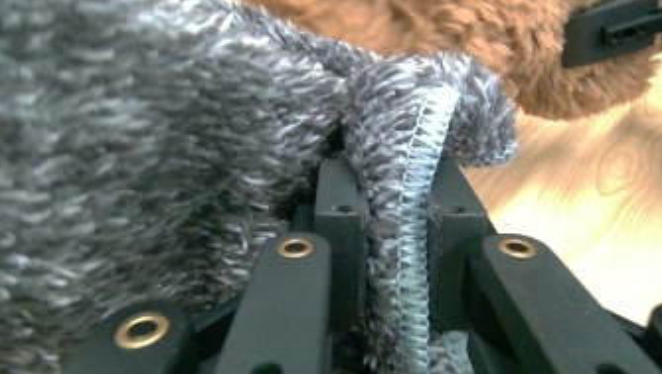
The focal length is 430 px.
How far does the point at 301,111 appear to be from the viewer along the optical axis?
9.8 cm

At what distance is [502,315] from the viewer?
62 millimetres

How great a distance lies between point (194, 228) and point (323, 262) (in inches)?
1.49

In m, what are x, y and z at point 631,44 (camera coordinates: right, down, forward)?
(0.126, -0.060, 0.172)

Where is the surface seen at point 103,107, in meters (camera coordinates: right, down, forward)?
(-0.040, -0.014, 0.077)

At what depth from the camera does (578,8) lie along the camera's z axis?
0.548ft

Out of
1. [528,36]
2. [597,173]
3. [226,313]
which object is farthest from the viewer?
[597,173]

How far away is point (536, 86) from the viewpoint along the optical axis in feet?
0.603

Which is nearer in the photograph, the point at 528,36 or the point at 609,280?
the point at 528,36

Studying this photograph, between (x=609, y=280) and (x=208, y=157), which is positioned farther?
(x=609, y=280)

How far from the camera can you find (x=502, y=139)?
0.116m

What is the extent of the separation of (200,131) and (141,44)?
19 mm

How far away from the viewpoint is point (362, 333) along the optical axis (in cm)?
8.9

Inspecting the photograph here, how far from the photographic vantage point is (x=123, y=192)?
0.273 feet

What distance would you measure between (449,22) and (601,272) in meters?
0.141

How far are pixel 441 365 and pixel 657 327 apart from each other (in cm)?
3.7

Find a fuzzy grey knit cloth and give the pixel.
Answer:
(135, 151)

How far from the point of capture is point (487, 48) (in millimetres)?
154
